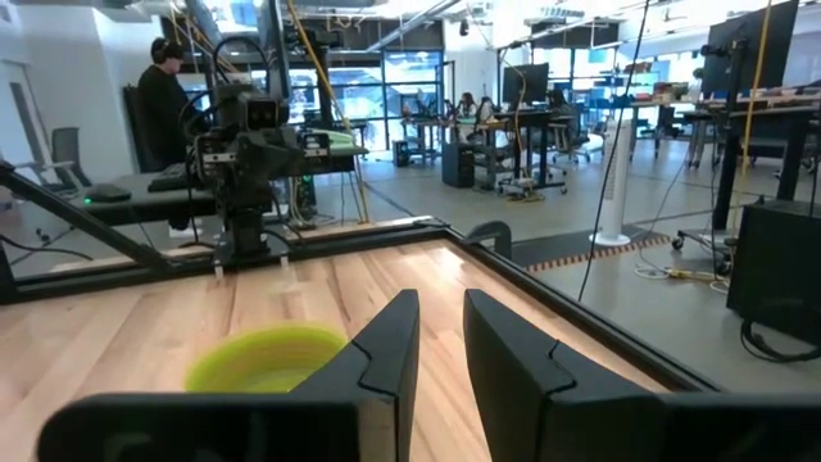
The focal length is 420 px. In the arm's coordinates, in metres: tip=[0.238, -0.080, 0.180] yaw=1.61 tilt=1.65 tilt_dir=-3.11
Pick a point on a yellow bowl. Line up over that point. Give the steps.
Yellow bowl: pixel (270, 358)
Spot straight below the gripper: below the picture
Offset right in the picture ≈ -0.133 m
Offset up in the picture ≈ 0.210 m
Picture right, in the arm's axes = (cos(yaw), sin(yaw)) = (cos(1.61), sin(1.61)) = (-0.039, 0.999)
Picture up, in the arm's axes = (-sin(yaw), cos(yaw)) = (-0.999, -0.039)
Move = offset right × picture right + offset up × picture up = -0.133 × (-0.039, 0.999) + 0.210 × (-0.999, -0.039) = (-0.205, -0.141) m
Target = tip + move = (0.238, -0.080) + (-0.205, -0.141) = (0.033, -0.221) m
Length of the move = √((-0.205)² + (-0.141)²) = 0.249 m
Lined up before the move (within 0.02 m)? 0.249 ≥ 0.02, so no
